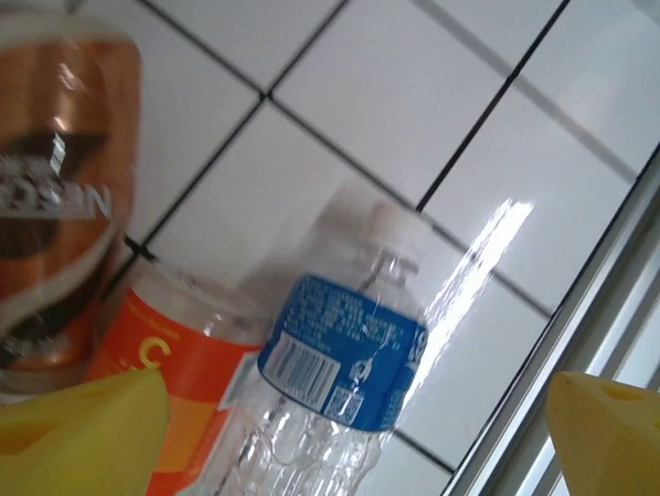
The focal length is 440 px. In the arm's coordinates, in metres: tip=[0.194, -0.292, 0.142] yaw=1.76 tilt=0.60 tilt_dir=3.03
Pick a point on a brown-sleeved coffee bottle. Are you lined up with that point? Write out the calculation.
Brown-sleeved coffee bottle: pixel (60, 264)
Going straight down, the gripper lands at: (318, 345)
Gap right in the image ~ -0.095 m
Gap up in the image ~ 0.029 m
Image right, in the arm's axes = (cos(yaw), sin(yaw)) = (cos(1.76), sin(1.76)) = (-0.188, 0.982)
Image up, in the arm's axes = (-sin(yaw), cos(yaw)) = (-0.982, -0.188)
Move = gap right * image right + gap up * image up = -0.095 * (-0.188, 0.982) + 0.029 * (-0.982, -0.188) = (-0.011, -0.099) m
Target = tip + move = (0.194, -0.292) + (-0.011, -0.099) = (0.183, -0.391) m
Distance to move = sqrt((-0.011)**2 + (-0.099)**2) = 0.100 m
Lined up (within 0.02 m)? 0.100 >= 0.02, so no
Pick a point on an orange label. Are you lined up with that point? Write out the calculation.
Orange label: pixel (181, 379)
Going straight down, the gripper lands at: (318, 345)
Gap right in the image ~ -0.048 m
Gap up in the image ~ -0.010 m
Image right, in the arm's axes = (cos(yaw), sin(yaw)) = (cos(1.76), sin(1.76)) = (-0.188, 0.982)
Image up, in the arm's axes = (-sin(yaw), cos(yaw)) = (-0.982, -0.188)
Move = gap right * image right + gap up * image up = -0.048 * (-0.188, 0.982) + (-0.010) * (-0.982, -0.188) = (0.019, -0.045) m
Target = tip + move = (0.194, -0.292) + (0.019, -0.045) = (0.213, -0.337) m
Distance to move = sqrt(0.019**2 + (-0.045)**2) = 0.049 m
Lined up (within 0.02 m)? 0.049 >= 0.02, so no
